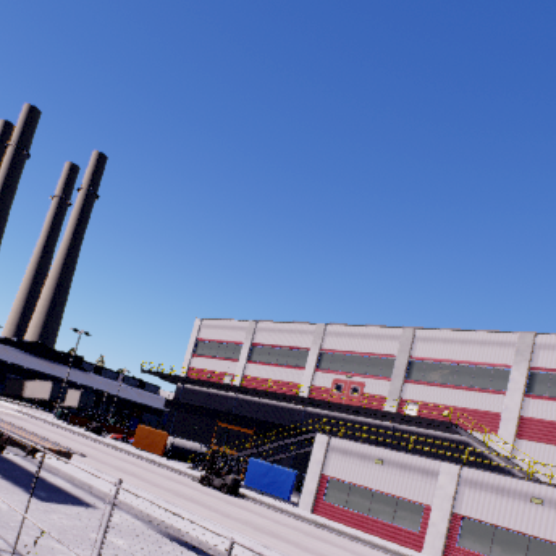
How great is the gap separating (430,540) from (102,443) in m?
26.5

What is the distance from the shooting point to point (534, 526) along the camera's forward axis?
2435 cm

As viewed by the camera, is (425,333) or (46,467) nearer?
(46,467)

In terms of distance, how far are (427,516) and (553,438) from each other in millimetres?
10733

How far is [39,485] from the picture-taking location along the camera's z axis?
1652 cm

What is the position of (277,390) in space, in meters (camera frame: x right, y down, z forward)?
(-0.17, 10.57, 46.31)

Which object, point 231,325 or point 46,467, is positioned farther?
point 231,325

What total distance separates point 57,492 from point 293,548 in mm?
8812

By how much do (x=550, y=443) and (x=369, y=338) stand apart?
14.8 meters

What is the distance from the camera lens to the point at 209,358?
175 feet

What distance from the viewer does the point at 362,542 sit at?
979 inches

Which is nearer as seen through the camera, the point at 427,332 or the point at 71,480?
the point at 71,480

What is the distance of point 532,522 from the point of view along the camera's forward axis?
2445 cm

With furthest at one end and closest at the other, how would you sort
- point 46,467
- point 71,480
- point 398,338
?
point 398,338
point 46,467
point 71,480

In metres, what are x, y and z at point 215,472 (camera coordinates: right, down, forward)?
(-3.88, 12.37, 30.59)

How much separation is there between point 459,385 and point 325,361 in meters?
11.3

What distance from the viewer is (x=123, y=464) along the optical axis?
96.4ft

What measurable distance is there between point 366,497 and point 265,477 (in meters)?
7.21

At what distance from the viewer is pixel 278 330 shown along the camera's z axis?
49208mm

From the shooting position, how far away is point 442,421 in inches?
1325

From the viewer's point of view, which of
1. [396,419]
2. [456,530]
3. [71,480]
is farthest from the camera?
[396,419]

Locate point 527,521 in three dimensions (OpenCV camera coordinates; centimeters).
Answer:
(1171, 1173, 2459)

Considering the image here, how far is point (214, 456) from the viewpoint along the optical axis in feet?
102
